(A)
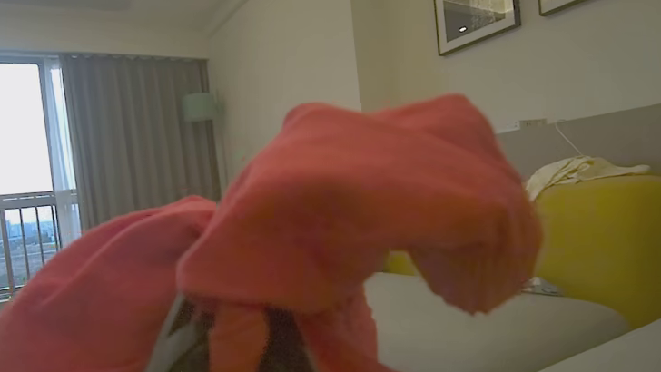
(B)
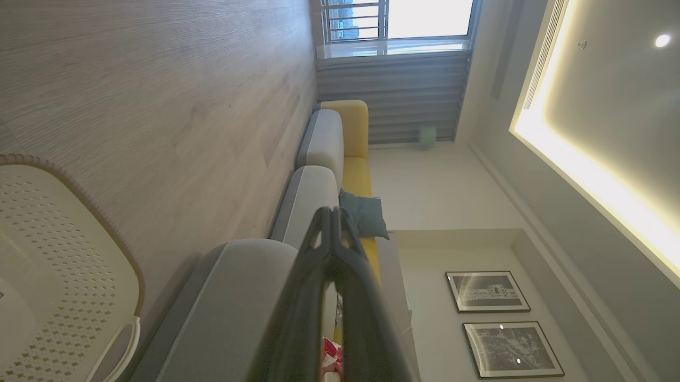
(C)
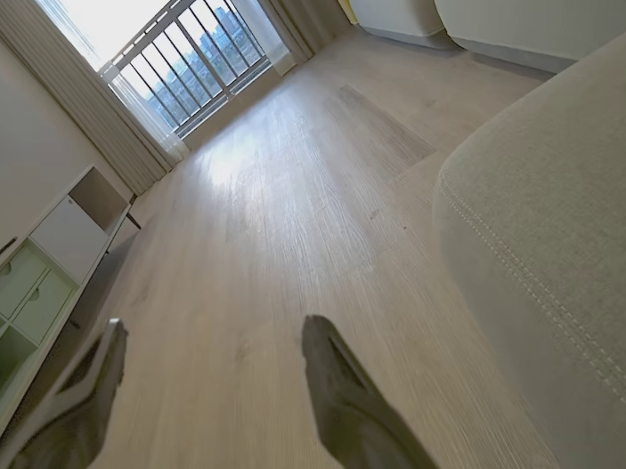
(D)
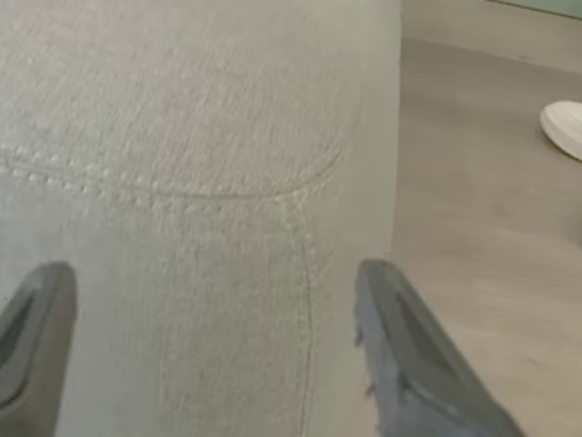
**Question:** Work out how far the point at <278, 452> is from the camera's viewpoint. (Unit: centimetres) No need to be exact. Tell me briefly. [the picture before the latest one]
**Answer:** Around 77 cm.

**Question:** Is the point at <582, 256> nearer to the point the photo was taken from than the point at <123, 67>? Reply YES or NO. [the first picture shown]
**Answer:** YES

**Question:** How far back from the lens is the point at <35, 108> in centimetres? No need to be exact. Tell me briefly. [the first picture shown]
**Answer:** Depth: 313 cm.

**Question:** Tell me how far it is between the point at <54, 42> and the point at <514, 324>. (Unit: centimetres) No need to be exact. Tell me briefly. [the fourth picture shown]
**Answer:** About 61 cm apart.

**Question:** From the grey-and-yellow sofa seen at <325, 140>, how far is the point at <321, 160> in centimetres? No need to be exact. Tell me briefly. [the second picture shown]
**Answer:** 28 cm or so.

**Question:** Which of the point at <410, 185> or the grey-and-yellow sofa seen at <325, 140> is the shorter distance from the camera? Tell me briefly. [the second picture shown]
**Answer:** The grey-and-yellow sofa seen at <325, 140>, I think.

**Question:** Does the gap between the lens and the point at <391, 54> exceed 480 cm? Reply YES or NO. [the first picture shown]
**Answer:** NO

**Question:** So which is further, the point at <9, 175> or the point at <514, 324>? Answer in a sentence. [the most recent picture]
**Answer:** The point at <514, 324> sits farther back.

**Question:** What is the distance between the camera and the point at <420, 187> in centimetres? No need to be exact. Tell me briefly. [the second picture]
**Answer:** Approximately 312 cm.

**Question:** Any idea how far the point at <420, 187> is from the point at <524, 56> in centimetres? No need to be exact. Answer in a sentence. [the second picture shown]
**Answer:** They're about 196 cm apart.

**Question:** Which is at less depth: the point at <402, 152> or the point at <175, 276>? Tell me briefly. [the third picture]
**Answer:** The point at <402, 152>, it seems.

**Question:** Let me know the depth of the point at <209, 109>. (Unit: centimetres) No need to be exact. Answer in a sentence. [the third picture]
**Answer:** I'd estimate 356 cm.

